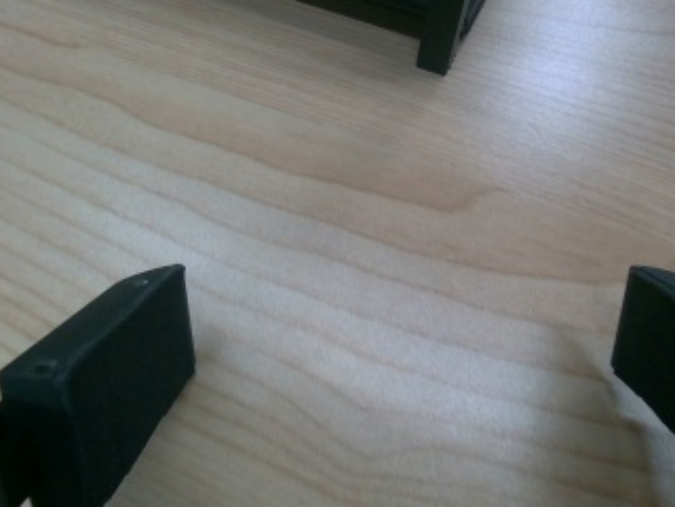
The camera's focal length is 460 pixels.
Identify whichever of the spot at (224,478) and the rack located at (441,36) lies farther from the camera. the rack located at (441,36)
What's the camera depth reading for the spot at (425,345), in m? 0.100 meters
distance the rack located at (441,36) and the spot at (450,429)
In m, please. 0.107 meters
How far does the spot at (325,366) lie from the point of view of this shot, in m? 0.098 meters
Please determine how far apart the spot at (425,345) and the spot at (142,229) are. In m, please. 0.074 meters
